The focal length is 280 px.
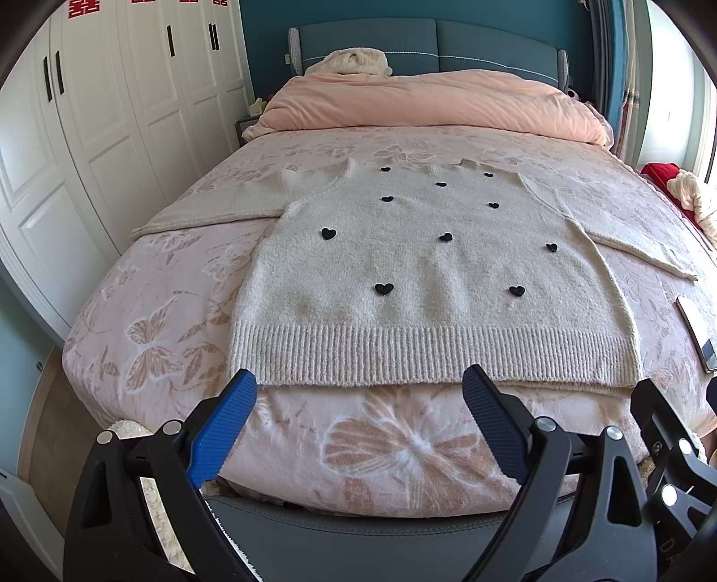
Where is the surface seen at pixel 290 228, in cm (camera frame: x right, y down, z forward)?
(-9.6, -8.9, 37.7)

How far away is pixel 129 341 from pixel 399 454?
1.142 ft

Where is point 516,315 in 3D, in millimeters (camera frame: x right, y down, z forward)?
(165, 25, 253)

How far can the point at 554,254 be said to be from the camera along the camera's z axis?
0.313 metres

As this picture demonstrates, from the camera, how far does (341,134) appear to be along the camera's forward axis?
807 mm

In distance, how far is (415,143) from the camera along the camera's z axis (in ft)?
2.257

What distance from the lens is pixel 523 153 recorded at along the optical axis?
661mm

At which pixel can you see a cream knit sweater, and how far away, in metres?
(426, 269), 0.313 metres

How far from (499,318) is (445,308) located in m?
0.059

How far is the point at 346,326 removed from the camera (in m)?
0.260

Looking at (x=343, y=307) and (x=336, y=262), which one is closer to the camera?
(x=343, y=307)

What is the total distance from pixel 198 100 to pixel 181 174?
0.491 metres

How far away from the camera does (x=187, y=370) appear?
24.1 centimetres

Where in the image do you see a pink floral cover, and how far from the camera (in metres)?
(395,448), 0.191 metres

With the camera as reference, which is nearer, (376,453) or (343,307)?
(376,453)

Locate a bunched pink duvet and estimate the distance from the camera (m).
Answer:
(426, 103), 0.806 m

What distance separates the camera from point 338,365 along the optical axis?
0.233m

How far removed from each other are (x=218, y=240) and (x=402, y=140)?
1.929 feet

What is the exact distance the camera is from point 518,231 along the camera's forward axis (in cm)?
35.5
